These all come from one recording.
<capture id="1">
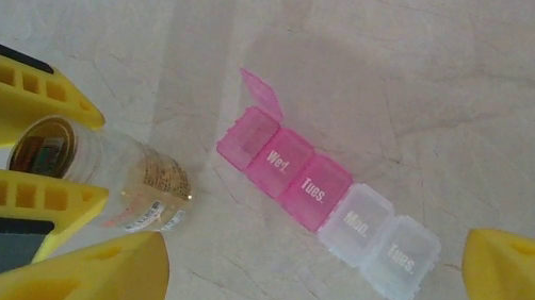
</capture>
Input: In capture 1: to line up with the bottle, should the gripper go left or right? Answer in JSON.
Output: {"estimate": "left"}
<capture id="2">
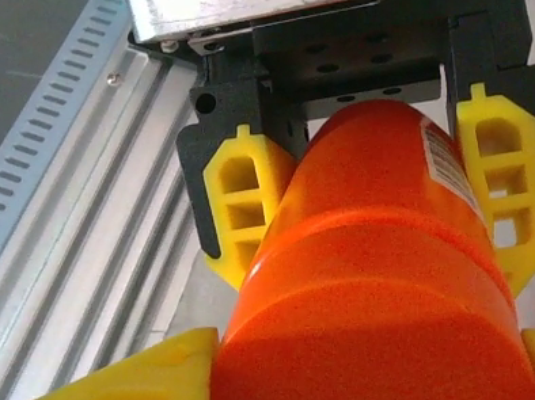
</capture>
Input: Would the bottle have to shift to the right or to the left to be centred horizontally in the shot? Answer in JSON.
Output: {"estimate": "left"}
